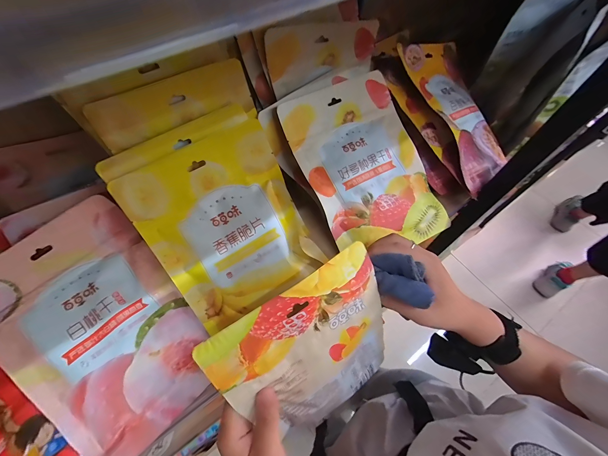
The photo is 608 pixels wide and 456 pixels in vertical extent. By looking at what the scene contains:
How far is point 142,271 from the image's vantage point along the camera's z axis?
0.297m

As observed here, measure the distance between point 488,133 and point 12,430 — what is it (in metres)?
0.690

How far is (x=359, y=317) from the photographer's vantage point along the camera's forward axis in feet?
0.865

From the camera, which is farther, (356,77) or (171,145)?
(356,77)

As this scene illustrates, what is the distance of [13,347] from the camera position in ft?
0.825

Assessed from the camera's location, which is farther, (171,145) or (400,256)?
(171,145)

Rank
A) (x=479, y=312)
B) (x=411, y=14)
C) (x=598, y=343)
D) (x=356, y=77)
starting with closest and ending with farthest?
1. (x=479, y=312)
2. (x=356, y=77)
3. (x=411, y=14)
4. (x=598, y=343)

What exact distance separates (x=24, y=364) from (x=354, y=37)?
1.796 feet

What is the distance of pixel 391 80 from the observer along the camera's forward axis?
1.311ft

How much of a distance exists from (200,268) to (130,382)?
0.418 ft

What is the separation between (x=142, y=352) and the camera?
0.269 meters

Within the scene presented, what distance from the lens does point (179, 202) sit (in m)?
0.288

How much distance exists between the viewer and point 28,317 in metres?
0.261

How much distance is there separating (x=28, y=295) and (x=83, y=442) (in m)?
0.155

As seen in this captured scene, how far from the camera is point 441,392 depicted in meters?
0.418

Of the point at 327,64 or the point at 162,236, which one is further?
the point at 327,64

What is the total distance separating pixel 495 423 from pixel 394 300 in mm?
136

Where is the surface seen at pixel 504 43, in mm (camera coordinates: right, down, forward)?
(309, -285, 399)

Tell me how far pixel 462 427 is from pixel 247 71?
1.581 feet

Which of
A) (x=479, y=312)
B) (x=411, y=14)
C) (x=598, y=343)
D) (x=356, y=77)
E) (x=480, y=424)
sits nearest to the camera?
(x=480, y=424)

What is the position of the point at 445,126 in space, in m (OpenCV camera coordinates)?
(0.202, -0.145, 0.369)

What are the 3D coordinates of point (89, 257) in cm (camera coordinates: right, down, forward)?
(-24.0, 3.4, 29.0)

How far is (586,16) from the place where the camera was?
0.330m
